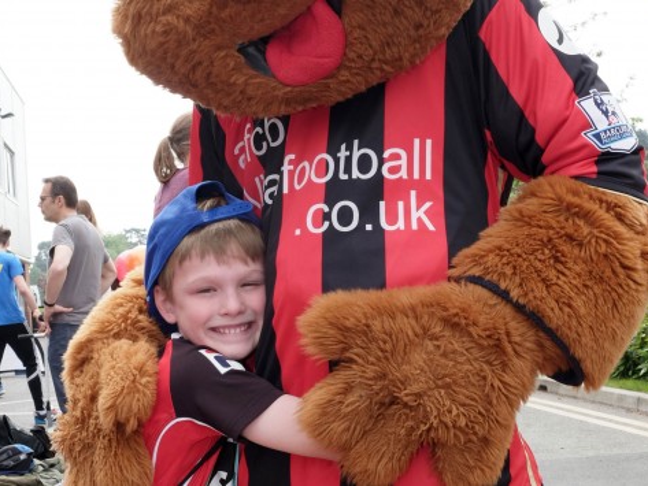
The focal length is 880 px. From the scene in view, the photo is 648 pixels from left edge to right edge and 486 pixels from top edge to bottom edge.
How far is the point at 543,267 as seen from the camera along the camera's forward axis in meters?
1.28

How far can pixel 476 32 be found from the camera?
144cm

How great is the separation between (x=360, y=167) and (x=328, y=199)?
0.08 m

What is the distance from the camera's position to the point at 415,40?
1.36 metres

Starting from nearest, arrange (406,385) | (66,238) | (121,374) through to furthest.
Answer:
(406,385), (121,374), (66,238)

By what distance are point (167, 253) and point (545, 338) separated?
77cm

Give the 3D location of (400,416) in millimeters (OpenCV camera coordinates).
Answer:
(109, 249, 1267)

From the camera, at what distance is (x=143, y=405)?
1546 millimetres

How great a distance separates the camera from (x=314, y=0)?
1338 mm

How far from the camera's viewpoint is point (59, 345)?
6.50 m

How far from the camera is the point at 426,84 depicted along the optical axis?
1.45 meters

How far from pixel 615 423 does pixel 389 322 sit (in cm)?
701

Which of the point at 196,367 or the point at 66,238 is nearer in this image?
the point at 196,367

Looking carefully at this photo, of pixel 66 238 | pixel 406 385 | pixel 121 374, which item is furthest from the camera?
pixel 66 238

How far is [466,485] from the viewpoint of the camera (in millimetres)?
1308

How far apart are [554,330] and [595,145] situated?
0.29 m

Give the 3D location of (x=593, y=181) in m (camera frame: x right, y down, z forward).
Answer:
(0.40, -0.09, 1.34)

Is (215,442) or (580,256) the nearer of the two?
(580,256)

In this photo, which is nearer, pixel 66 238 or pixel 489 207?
pixel 489 207

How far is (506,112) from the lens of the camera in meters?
1.41

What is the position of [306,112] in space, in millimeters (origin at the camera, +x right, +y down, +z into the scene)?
(-31, -227, 1537)

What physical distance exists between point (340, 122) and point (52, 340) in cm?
548

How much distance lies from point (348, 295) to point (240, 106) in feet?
1.19
